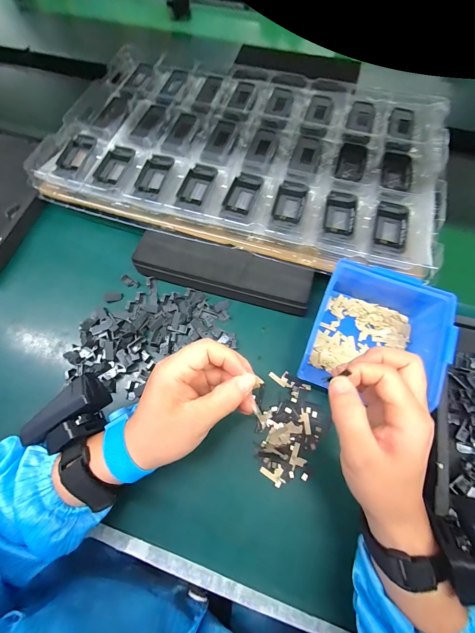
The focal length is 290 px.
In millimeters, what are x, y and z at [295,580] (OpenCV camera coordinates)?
(54, 243, 262)

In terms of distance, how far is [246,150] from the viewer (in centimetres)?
38.3

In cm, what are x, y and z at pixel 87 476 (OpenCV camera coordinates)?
(-11.4, 12.3, 21.8)

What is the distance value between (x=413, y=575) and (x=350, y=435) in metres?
0.101

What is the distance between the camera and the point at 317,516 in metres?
0.281

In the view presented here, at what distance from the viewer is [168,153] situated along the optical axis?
1.240 feet

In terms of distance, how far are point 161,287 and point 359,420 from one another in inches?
11.07

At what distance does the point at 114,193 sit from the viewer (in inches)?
14.13

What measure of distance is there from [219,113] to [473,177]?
776 mm

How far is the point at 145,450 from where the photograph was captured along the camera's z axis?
20.7 centimetres

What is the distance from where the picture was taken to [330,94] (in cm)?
40.9

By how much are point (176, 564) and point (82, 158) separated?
1.566 ft

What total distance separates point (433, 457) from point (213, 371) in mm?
234

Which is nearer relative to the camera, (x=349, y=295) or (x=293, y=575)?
(x=293, y=575)

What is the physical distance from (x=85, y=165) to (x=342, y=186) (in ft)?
1.081

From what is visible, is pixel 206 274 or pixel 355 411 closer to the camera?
pixel 355 411

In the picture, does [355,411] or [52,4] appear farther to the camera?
[52,4]

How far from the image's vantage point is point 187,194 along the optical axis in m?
0.356

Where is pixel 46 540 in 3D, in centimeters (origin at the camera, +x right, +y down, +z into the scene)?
(-14.2, 16.6, 21.2)

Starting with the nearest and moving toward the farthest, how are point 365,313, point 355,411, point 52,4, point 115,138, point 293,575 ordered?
point 355,411 < point 293,575 < point 365,313 < point 115,138 < point 52,4

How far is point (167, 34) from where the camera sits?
0.610 m

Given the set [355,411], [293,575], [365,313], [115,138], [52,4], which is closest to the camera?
[355,411]

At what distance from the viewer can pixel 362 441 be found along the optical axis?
187mm
